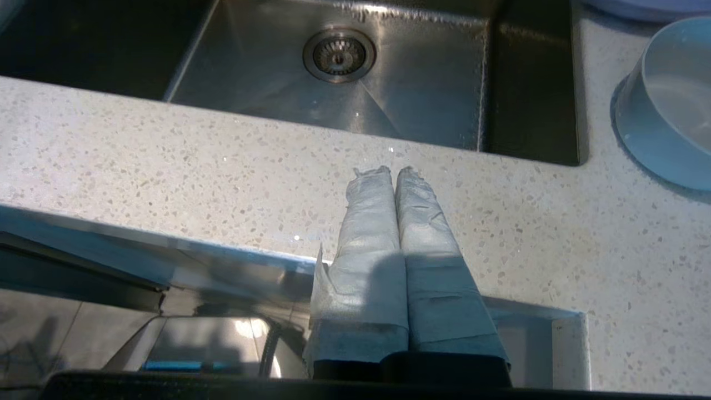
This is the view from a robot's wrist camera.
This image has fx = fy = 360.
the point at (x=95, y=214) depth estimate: 0.233 m
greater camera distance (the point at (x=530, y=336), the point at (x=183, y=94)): the point at (x=183, y=94)
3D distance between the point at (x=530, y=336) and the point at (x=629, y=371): 0.059 m
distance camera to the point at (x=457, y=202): 0.234 m
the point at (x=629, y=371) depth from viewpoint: 0.196 m
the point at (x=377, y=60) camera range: 0.581 m
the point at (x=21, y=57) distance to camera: 0.339 m
